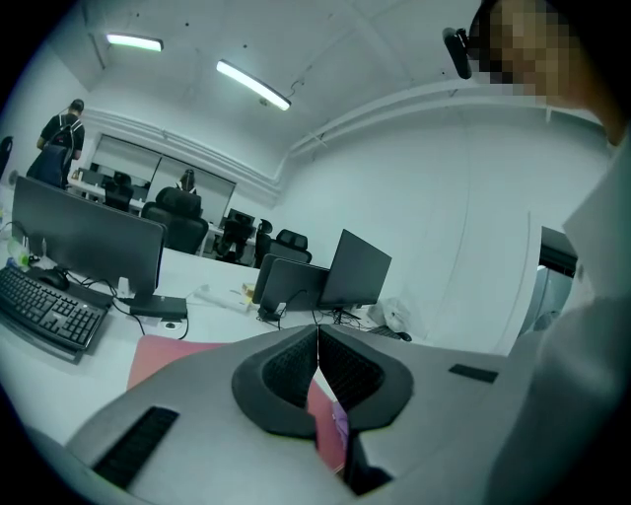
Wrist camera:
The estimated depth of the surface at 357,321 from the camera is 86.0 centimetres.
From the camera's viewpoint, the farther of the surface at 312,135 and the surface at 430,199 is the surface at 312,135.
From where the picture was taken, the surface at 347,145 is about 214.3 centimetres away.
